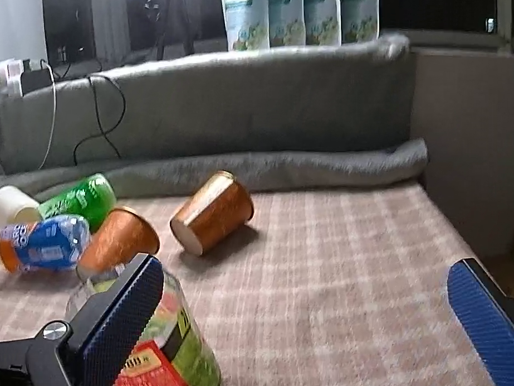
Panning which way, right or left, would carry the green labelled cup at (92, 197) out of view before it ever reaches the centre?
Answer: right
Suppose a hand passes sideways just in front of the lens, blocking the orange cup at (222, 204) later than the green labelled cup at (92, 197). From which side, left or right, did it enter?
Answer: left
